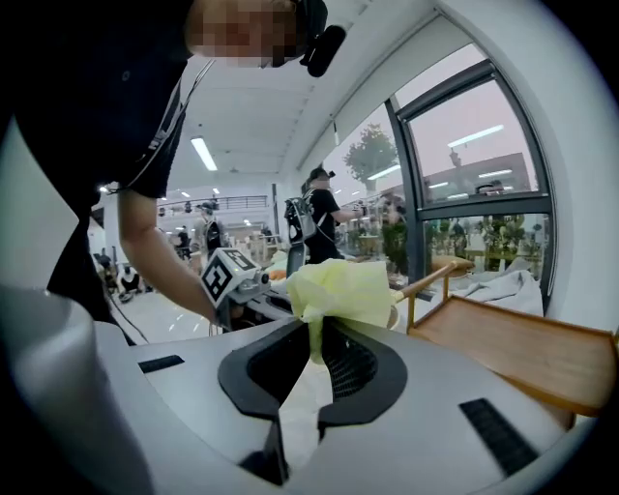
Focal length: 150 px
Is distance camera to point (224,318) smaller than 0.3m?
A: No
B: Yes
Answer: B
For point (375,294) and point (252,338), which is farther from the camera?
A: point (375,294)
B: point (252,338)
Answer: A
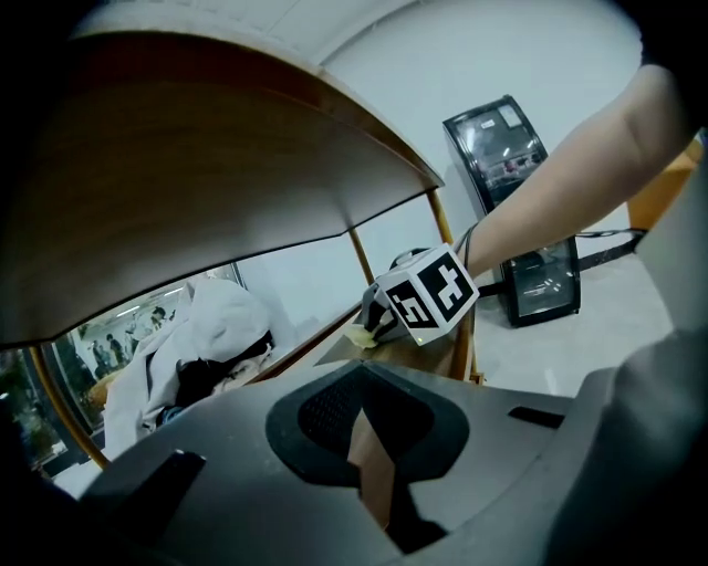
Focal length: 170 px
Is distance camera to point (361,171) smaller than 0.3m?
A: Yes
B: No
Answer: A
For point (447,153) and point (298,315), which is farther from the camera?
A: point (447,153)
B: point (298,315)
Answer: A
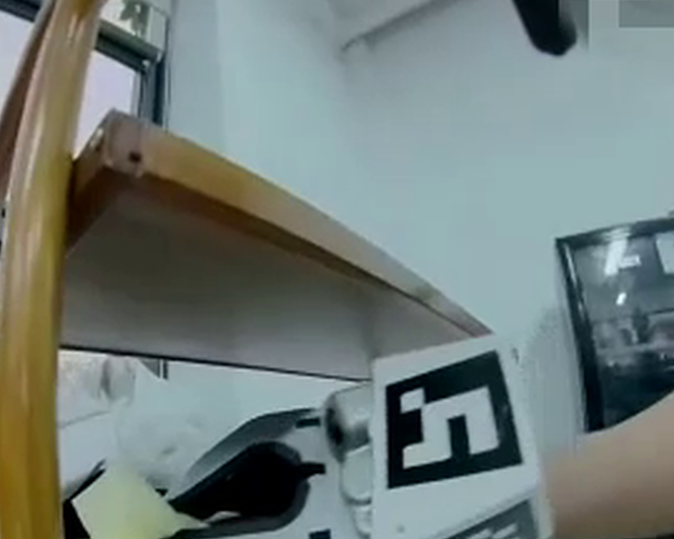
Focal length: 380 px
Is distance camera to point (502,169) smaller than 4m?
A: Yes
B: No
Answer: A
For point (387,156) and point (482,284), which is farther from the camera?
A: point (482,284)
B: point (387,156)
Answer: B
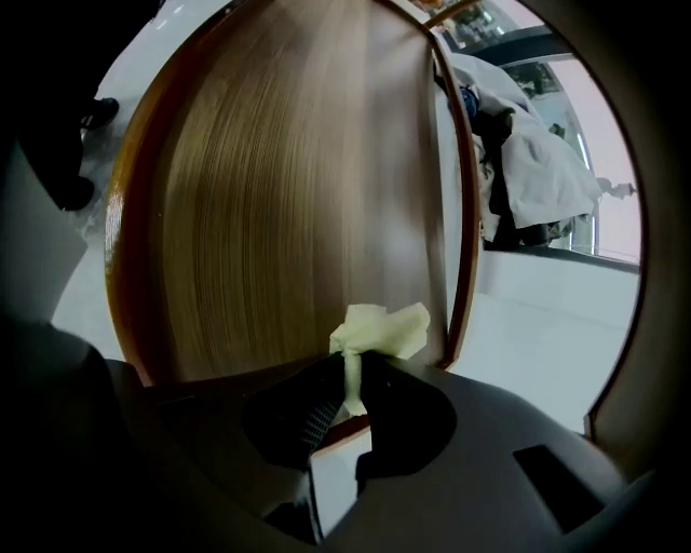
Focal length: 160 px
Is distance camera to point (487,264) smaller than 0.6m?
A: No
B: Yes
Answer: B
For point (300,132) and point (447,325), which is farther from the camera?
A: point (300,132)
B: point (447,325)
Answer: B
